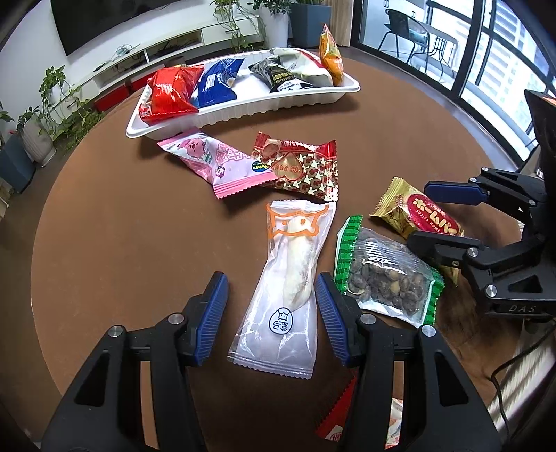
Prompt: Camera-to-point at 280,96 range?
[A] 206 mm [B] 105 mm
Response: [A] 206 mm

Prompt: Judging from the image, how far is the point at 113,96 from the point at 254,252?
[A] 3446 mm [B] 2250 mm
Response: [B] 2250 mm

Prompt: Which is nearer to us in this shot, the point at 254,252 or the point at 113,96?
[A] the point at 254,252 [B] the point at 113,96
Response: [A] the point at 254,252

